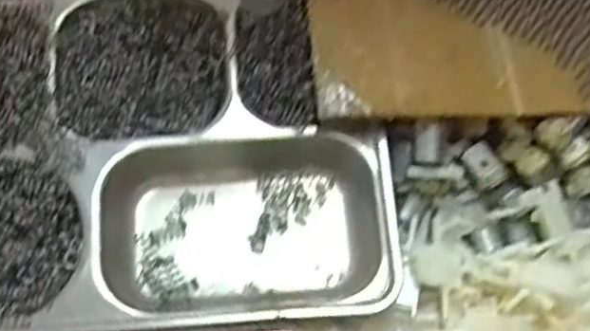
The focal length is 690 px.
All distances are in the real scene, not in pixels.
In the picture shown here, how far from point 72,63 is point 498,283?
28.3 cm

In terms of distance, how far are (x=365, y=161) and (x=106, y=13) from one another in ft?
0.613

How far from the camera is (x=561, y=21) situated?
16.79 inches

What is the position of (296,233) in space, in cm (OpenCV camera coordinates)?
(0.1, 4.2, 42.0)

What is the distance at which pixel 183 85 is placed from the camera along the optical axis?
0.422 m

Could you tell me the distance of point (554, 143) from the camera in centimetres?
40.3

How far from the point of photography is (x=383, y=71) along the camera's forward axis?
1.309 ft

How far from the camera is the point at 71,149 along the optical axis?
39.5cm

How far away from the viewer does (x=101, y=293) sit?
14.55 inches

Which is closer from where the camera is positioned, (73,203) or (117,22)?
(73,203)

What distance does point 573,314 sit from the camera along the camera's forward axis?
1.284 ft

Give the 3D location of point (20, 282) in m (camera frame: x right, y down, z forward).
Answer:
(-0.154, 0.065, 0.372)

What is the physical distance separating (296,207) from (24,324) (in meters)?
0.173

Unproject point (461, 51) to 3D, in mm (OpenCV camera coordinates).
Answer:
(95, -65, 413)

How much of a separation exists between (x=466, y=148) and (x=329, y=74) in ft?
0.332

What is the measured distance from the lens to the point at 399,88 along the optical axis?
396 millimetres

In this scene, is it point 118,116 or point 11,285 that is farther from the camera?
point 118,116

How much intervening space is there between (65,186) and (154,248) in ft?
0.212

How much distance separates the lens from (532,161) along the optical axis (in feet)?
1.352

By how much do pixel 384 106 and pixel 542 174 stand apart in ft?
0.339

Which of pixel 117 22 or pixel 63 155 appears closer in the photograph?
pixel 63 155
